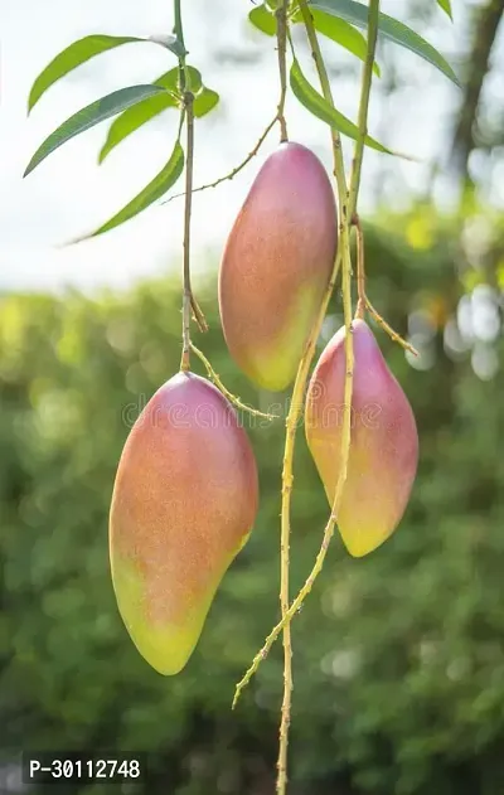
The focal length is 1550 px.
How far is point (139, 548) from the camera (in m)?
0.69
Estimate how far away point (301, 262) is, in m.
0.69
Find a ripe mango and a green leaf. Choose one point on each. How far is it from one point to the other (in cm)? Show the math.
Ripe mango: pixel (178, 517), depth ≈ 67.9 cm
Green leaf: pixel (92, 119), depth ≈ 72.9 cm
Gap in the image plane ≈ 18.8 cm
Depth gap = 72.9 - 67.9 = 5.0 cm
Straight-line distance = √(gap in the image plane² + depth gap²) = √(18.8² + 5.0²) = 19.5 cm
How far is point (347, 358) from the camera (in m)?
0.69
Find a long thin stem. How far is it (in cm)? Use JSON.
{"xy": [188, 232], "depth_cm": 67.6}
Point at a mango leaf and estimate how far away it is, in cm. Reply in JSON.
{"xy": [76, 61], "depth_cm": 76.5}
